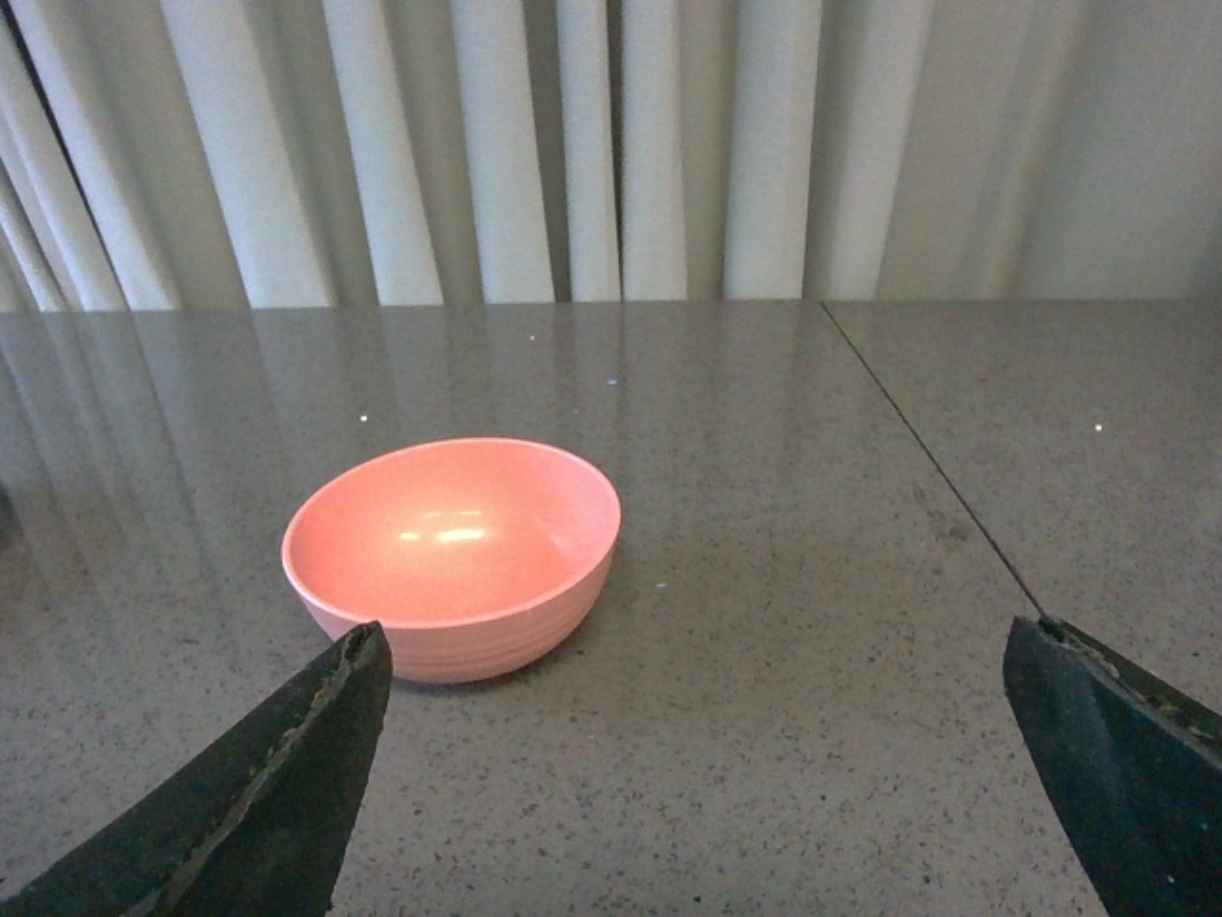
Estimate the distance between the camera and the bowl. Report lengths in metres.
0.376
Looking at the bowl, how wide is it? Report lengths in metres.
0.122
